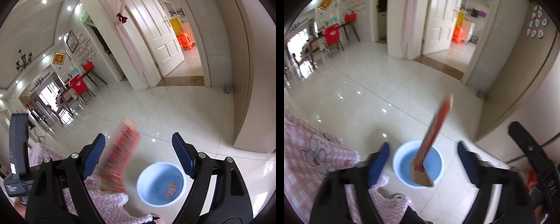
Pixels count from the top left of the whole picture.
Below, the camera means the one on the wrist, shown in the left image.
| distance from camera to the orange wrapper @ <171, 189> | 0.5 m. |
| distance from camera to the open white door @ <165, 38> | 1.6 m. |
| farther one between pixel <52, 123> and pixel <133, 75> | Pixel <52, 123>. |
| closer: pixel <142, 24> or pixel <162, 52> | Pixel <142, 24>. |
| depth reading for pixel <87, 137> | 1.5 m. |
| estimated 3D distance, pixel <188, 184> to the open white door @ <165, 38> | 2.1 m. |
